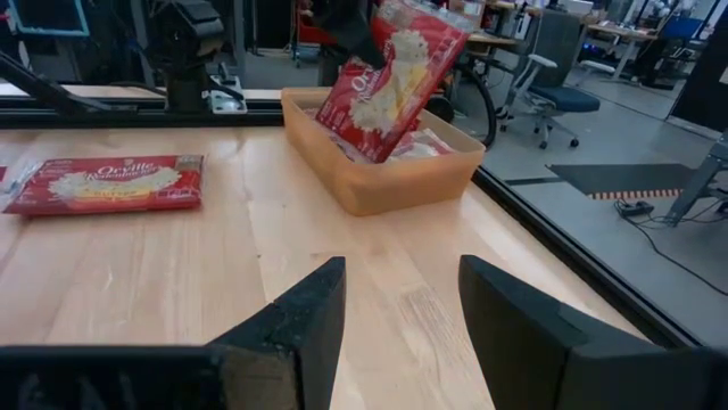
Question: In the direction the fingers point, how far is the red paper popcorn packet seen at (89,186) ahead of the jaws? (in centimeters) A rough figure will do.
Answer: 25 cm

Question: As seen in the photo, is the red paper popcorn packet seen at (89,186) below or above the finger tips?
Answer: above

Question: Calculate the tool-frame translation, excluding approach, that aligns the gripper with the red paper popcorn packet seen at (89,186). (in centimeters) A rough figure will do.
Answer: left: 28 cm, down: 5 cm

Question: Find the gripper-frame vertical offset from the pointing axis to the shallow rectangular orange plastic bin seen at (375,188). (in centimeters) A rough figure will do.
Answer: down: 6 cm

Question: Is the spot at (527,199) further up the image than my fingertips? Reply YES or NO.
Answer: YES

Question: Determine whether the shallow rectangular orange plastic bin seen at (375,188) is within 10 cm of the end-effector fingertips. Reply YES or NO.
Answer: NO

